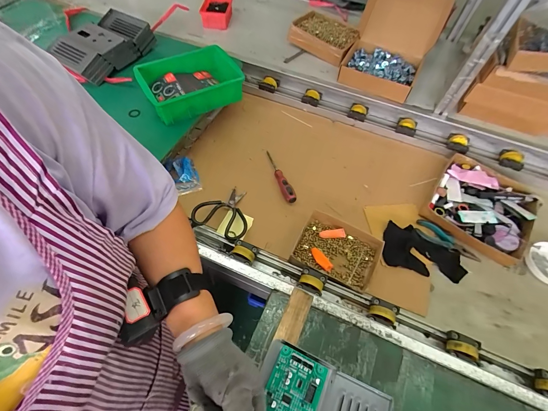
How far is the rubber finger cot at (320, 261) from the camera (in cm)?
59.7
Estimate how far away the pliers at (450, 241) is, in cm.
64.9
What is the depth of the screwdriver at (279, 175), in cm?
71.2
